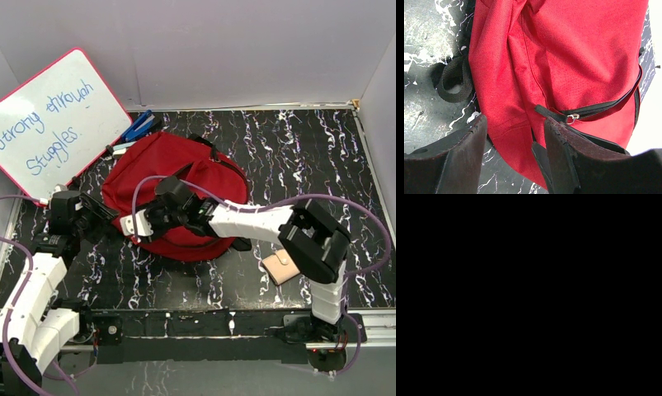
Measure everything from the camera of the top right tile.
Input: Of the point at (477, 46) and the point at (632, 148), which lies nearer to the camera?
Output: The point at (477, 46)
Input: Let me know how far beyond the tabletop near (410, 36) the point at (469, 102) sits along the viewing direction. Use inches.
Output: 2.5 in
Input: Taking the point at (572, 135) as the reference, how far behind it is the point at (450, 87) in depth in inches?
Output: 3.8 in
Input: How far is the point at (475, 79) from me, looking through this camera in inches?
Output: 7.3 in
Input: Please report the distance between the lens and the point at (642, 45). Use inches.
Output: 24.4 in
